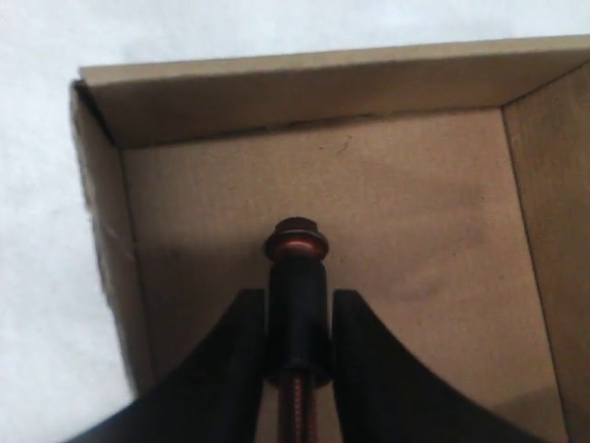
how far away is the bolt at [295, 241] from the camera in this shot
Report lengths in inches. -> about 4.7 in
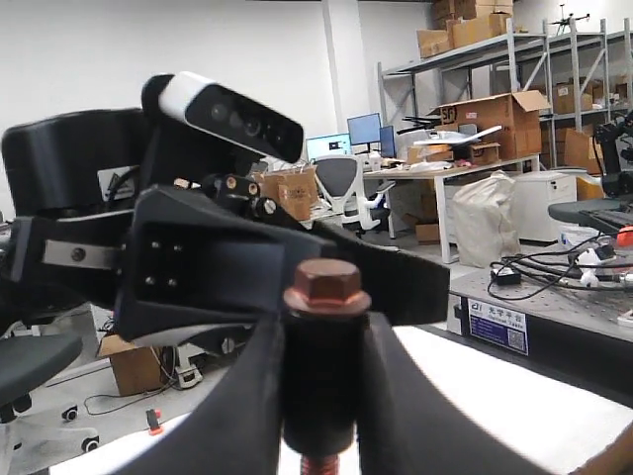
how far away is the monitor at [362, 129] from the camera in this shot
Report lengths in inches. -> about 167.0 in
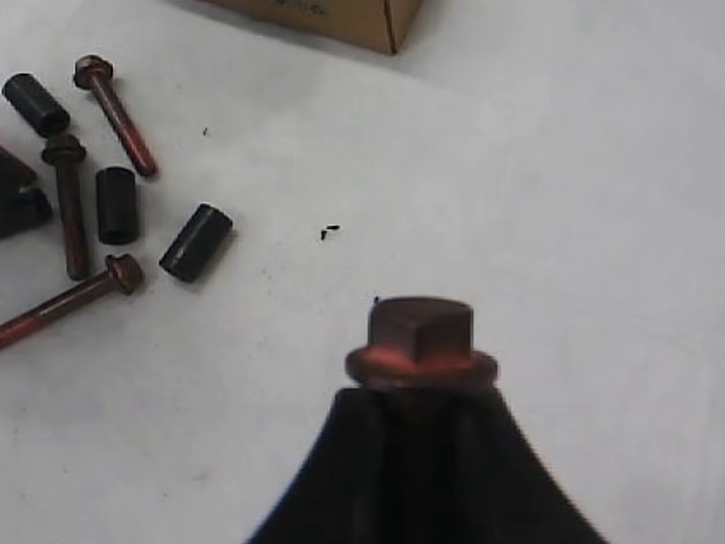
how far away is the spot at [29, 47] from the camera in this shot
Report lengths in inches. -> about 17.6 in
